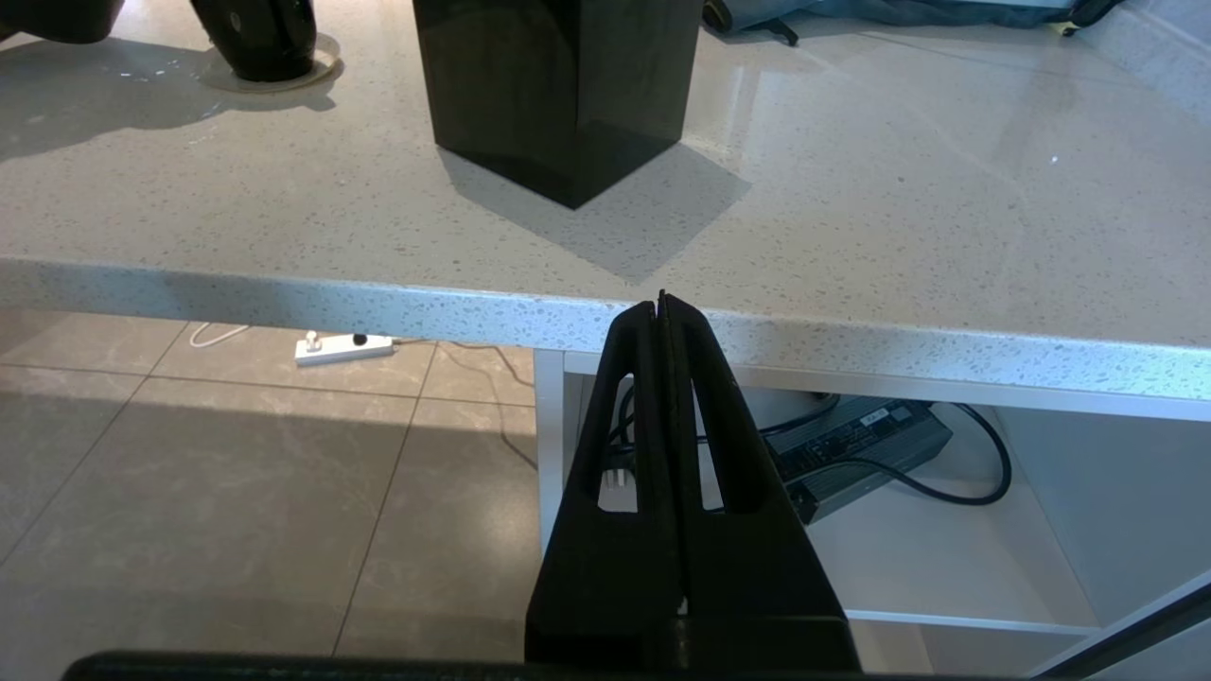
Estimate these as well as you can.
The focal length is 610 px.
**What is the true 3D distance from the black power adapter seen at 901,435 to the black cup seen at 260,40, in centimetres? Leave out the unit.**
72.3

